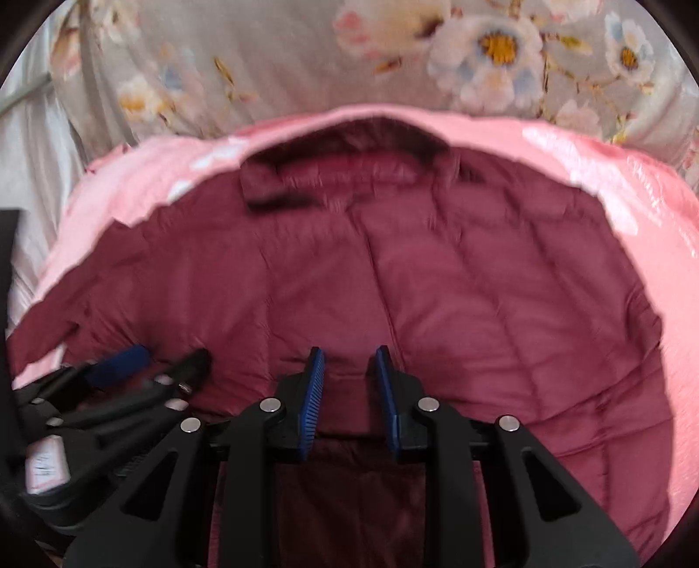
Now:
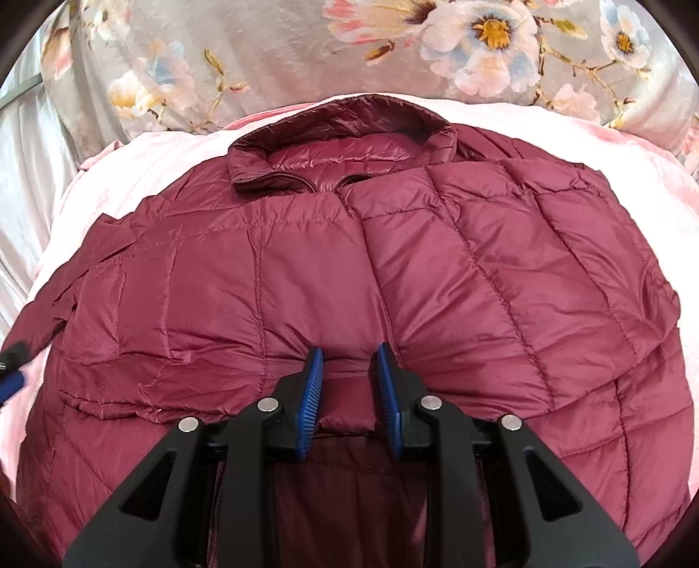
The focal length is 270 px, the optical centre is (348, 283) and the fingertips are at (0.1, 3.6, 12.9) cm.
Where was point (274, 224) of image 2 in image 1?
[284, 239]
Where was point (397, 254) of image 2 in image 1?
[401, 270]
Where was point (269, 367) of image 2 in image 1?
[273, 371]
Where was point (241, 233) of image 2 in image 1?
[253, 247]
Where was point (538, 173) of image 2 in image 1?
[535, 202]
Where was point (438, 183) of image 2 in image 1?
[442, 206]
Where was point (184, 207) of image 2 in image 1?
[197, 220]
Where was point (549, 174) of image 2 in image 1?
[546, 203]
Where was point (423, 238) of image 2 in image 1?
[425, 257]
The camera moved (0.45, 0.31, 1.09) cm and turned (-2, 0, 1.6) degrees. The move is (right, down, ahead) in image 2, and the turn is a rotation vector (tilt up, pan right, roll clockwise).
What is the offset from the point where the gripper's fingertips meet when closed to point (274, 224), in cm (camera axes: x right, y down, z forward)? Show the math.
In image 1: (284, 239)
Lens distortion: too large to triangulate
Depth ≈ 15.9 cm
Right of the camera ≈ -4.6 cm
Down from the camera ≈ -3.6 cm
From the fingertips = (right, down, depth) - fingertips = (-4.6, -3.6, 15.9) - (0.1, 3.6, 12.9) = (-4.7, -7.2, 3.0) cm
Would closing now pinch that exact spot? no
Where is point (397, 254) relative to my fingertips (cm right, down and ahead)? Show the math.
In image 1: (401, 270)
Lens distortion: small
Without the rotation = (401, 270) rotated by (2, 0, -1.6) degrees = (401, 259)
Shift in y = 259 - 254 = 5 px, too small to triangulate
Depth ≈ 13.5 cm
Right of the camera = (x - centre x) · depth / focal length = (397 - 348) · 13.5 / 270 = 2.5 cm
Down from the camera = (y - centre y) · depth / focal length = (254 - 283) · 13.5 / 270 = -1.4 cm
From the fingertips = (right, down, depth) - fingertips = (2.5, -1.4, 13.5) - (0.1, 3.6, 12.9) = (2.4, -5.0, 0.6) cm
Would closing now pinch that exact spot? no
